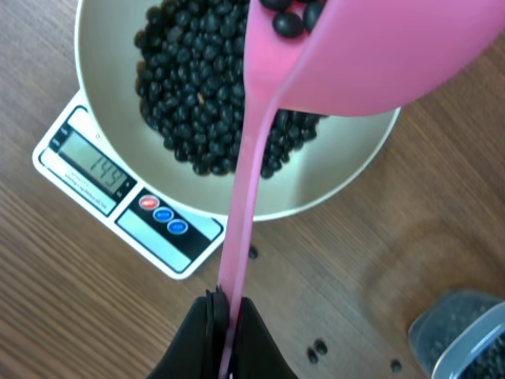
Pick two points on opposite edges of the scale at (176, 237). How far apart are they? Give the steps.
Actual size ≈ 15.3 cm
Edge pixels: (52, 125), (202, 263)
Size in pixels = √((202 − 52)² + (263 − 125)²) = 204 px
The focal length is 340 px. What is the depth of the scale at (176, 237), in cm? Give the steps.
Depth = focal length × actual size ÷ size in pixels = 340 × 15.3 ÷ 204 = 25.5 cm
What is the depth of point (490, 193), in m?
0.30
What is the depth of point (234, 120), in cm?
21.2
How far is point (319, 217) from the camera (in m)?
0.29
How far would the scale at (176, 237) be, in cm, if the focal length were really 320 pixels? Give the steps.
Depth = focal length × actual size ÷ size in pixels = 320 × 15.3 ÷ 204 = 24.0 cm
